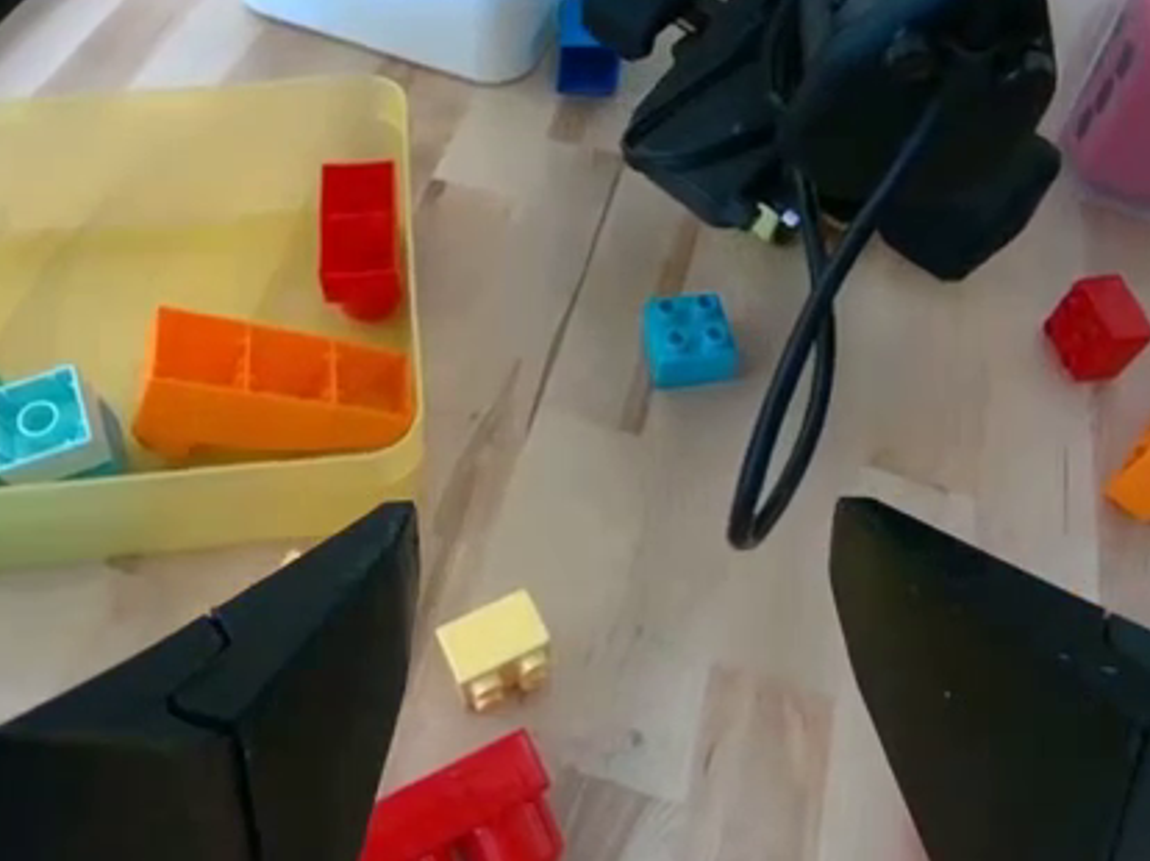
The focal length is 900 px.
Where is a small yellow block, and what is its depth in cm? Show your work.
Pixel: (498, 642)
Endpoints: (450, 673), (547, 630)
Size in pixels = sqrt((547 - 450)^2 + (673 - 630)^2) = 106 px
Real size: about 3.3 cm
Depth = focal length * real size / size in pixels = 900 * 3.3 / 106 = 28.0 cm
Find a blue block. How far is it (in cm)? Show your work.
Pixel: (693, 334)
Endpoints: (685, 292), (693, 386)
Size in pixels = sqrt((693 - 685)^2 + (386 - 292)^2) = 94 px
Real size: about 3.9 cm
Depth = focal length * real size / size in pixels = 900 * 3.9 / 94 = 37.3 cm
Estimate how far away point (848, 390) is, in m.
0.378
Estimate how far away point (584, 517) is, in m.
0.342
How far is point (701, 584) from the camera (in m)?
0.328
